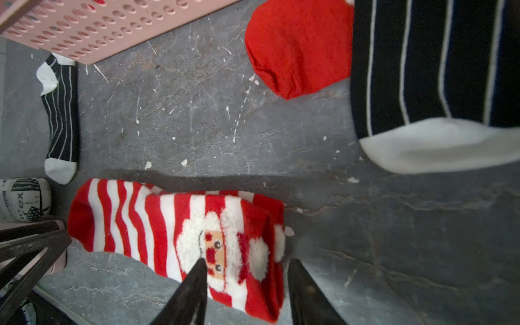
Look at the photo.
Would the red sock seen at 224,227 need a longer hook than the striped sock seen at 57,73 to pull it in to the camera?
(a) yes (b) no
(b)
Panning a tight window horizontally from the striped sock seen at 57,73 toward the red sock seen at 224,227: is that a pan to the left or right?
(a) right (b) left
(a)
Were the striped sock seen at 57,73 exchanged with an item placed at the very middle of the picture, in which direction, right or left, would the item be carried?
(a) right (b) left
(b)
